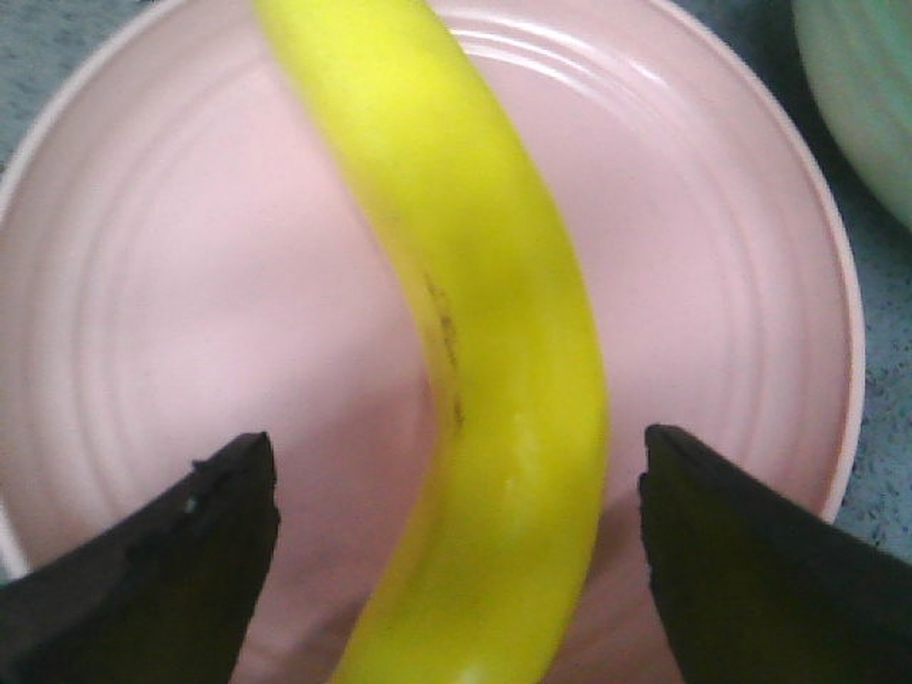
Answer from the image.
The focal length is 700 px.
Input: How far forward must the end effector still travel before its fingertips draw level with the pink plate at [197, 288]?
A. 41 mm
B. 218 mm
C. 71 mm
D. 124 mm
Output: C
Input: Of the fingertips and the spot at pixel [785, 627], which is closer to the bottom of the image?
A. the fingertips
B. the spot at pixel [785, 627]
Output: B
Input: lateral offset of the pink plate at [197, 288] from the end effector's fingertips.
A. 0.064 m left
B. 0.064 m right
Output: A
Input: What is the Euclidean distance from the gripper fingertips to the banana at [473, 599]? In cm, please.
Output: 1.8 cm
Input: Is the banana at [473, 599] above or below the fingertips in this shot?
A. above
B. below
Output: B
